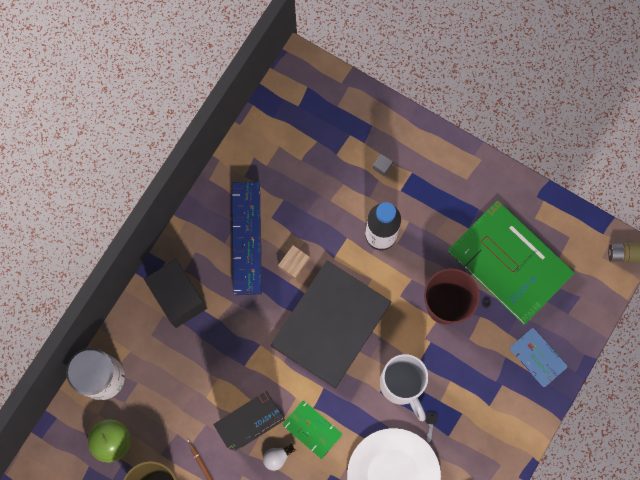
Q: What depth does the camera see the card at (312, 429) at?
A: 1.88 m
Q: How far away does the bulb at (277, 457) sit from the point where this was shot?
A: 1.83 m
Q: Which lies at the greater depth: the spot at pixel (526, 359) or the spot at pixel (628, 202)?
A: the spot at pixel (628, 202)
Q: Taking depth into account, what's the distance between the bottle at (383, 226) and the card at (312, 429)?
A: 0.36 m
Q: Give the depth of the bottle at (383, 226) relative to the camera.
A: 1.80 m
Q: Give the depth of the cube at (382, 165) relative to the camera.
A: 1.94 m
